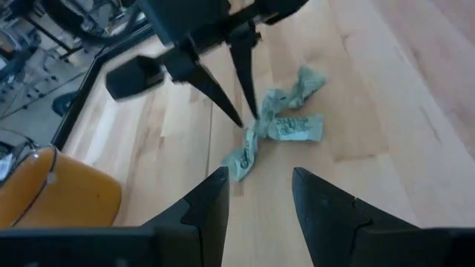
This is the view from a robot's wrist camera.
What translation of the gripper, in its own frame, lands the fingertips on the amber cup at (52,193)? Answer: left 7.9 in, down 3.2 in and forward 4.3 in
